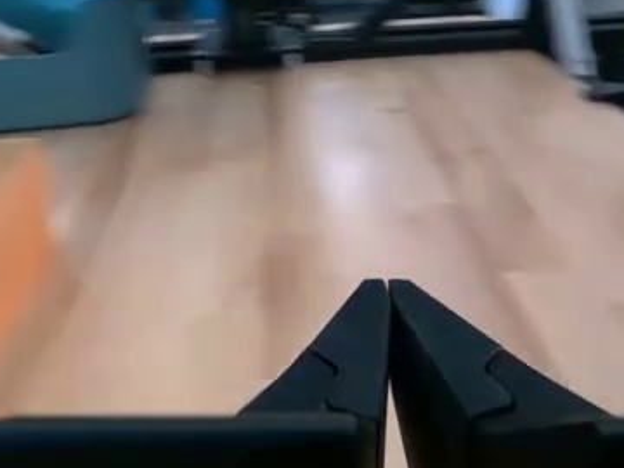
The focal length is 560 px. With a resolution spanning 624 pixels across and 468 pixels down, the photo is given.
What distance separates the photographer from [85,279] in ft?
1.145

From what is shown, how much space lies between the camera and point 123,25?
0.539 m

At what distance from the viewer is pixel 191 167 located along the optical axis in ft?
1.533

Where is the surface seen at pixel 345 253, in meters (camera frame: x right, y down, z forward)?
(0.021, 0.012, 0.354)

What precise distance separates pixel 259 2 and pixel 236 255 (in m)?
0.412

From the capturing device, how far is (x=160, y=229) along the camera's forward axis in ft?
1.282

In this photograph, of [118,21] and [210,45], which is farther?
[210,45]

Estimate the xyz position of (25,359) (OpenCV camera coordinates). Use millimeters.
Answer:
(-147, 64, 296)

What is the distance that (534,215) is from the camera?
14.83 inches

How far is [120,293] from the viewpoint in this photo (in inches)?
13.21

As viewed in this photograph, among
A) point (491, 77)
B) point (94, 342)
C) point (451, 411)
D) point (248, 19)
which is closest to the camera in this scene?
point (451, 411)

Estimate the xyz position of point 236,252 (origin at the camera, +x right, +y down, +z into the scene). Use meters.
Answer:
(-0.048, 0.011, 0.363)

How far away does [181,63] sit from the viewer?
685mm

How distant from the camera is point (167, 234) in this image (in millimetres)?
386

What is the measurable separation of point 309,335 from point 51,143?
362mm

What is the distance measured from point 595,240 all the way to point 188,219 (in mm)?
274

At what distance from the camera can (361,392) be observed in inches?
2.52

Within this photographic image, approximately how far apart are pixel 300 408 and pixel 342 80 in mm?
597

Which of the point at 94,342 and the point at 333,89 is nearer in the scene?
the point at 94,342

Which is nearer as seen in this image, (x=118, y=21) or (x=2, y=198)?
(x=2, y=198)

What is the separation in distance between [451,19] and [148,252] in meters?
0.563

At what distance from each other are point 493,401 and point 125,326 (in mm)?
280

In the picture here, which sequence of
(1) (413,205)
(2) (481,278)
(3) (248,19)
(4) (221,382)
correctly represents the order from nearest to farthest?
(4) (221,382), (2) (481,278), (1) (413,205), (3) (248,19)
